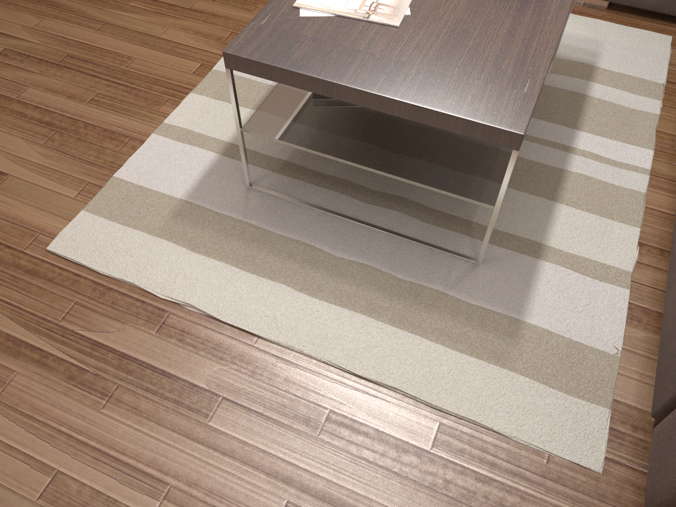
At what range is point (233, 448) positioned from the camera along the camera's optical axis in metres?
1.54

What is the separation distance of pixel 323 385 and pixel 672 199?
4.61 feet

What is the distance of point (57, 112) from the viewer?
2337 millimetres

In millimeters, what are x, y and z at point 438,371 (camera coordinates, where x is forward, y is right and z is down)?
(1657, 285, 335)

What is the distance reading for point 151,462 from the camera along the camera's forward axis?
151cm

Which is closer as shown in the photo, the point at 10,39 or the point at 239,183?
the point at 239,183

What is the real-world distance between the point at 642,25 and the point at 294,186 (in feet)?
6.15

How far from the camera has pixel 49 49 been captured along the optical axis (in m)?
2.59

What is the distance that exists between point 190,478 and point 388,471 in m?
0.51

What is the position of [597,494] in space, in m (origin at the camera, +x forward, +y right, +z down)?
(1.47, 0.65, 0.60)

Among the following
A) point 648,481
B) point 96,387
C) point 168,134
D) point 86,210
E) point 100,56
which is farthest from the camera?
point 100,56

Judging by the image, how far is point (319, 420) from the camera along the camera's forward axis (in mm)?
1581

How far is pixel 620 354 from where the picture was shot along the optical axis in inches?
66.9

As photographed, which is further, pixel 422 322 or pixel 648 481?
pixel 422 322

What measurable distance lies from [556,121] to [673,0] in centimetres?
94

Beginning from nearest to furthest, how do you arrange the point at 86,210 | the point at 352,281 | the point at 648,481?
the point at 648,481 < the point at 352,281 < the point at 86,210

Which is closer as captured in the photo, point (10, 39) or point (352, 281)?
point (352, 281)

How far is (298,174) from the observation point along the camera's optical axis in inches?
83.6

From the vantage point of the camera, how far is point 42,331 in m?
1.74

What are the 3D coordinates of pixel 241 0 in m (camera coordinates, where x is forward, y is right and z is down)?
(2.83, -0.46, -1.22)

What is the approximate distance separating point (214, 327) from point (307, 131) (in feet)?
2.23

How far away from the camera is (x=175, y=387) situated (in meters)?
1.64

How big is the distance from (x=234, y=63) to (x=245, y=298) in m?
0.69
